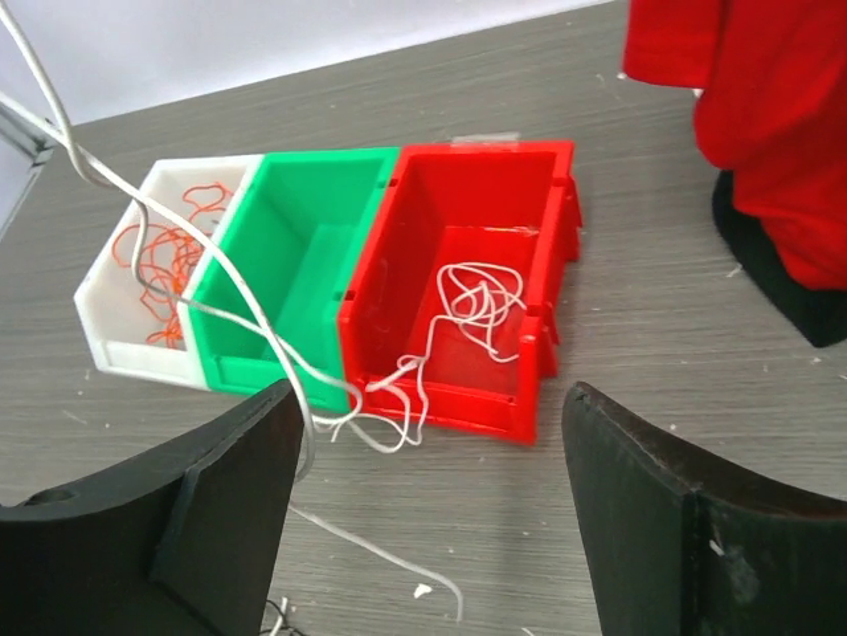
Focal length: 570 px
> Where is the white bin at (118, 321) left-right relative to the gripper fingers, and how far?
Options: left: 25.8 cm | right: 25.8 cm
left: 25.8 cm
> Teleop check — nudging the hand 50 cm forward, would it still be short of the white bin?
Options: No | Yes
No
